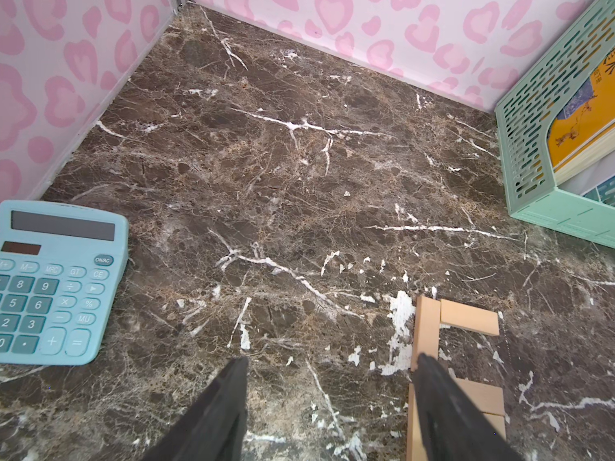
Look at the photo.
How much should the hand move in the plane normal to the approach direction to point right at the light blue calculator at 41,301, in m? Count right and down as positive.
-0.283, 0.101
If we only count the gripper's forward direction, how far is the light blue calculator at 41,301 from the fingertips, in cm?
14.1
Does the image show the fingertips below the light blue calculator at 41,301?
yes
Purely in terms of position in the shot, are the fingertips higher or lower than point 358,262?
lower
